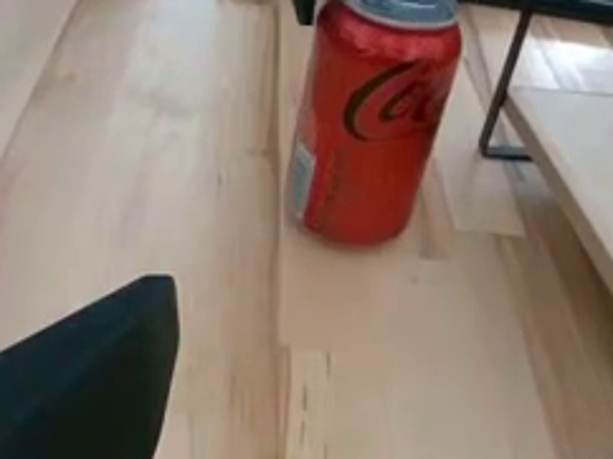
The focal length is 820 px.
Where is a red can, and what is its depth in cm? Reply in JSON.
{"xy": [386, 54], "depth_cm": 34.0}
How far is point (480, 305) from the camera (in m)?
0.393
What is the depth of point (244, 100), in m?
0.495
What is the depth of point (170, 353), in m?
0.103
